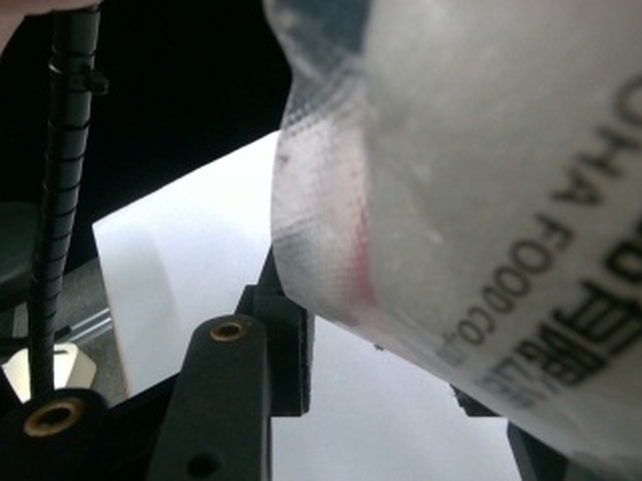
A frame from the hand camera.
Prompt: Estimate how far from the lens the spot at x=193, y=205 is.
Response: about 36.7 cm

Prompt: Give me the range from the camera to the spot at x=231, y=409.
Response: about 6.2 cm

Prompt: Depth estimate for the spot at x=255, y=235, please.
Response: about 32.5 cm

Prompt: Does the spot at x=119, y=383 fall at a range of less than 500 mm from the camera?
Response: no

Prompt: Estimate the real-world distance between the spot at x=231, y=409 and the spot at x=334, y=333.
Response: about 19.6 cm

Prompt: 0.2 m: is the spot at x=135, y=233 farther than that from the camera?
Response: yes

